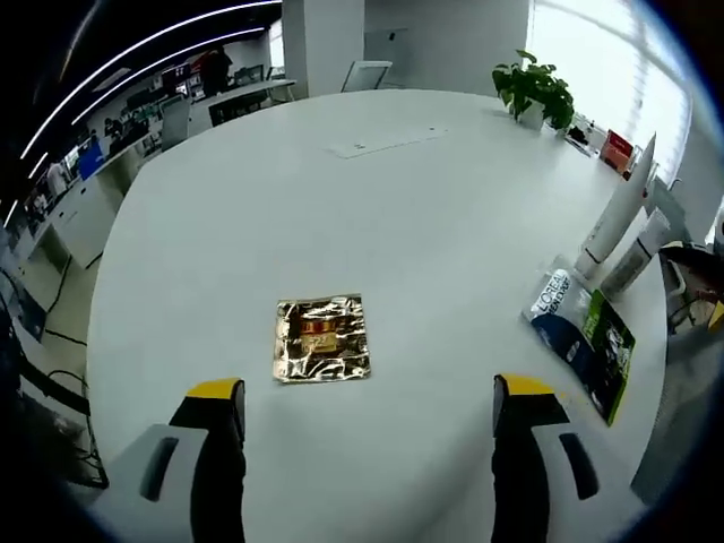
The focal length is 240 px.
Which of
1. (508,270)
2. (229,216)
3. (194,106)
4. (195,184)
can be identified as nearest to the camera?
(508,270)

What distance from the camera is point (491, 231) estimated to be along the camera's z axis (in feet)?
0.764

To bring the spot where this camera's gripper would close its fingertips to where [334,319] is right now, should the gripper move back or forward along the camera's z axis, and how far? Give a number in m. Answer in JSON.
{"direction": "forward", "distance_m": 0.044}

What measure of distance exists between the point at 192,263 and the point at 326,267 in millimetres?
149

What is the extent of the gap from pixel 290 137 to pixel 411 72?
9.624 feet

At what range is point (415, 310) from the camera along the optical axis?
0.175 meters

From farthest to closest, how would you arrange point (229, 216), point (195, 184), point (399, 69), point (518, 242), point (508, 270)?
point (399, 69), point (195, 184), point (229, 216), point (518, 242), point (508, 270)

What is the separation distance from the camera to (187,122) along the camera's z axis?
1.021 m

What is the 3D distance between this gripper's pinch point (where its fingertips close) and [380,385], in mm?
29

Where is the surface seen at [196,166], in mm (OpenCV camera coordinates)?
(-353, -215, 365)

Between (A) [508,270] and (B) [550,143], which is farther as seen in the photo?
(B) [550,143]

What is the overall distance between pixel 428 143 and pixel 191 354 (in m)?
0.461

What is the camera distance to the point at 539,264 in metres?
0.204

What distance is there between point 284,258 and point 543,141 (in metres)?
0.848

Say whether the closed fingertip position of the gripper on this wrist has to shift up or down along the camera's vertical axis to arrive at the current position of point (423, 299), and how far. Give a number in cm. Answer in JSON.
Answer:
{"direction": "up", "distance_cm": 2.9}

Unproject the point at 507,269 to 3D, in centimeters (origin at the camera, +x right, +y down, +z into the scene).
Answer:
(13.3, -0.1, 19.9)

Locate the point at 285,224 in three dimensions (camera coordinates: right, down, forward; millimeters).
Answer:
(-85, -48, 236)

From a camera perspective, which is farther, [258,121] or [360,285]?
[258,121]

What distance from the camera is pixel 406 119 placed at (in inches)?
19.19

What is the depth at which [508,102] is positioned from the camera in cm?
68.9

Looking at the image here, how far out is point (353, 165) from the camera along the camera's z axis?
316mm

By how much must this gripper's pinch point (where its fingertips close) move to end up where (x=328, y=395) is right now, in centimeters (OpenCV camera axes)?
(-2.2, 2.8, 1.1)

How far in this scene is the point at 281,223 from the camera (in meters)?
0.237

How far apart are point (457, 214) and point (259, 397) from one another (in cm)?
25.5

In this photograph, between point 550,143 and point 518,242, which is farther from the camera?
point 550,143

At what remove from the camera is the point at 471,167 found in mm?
328

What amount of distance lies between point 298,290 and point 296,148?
11.77 inches
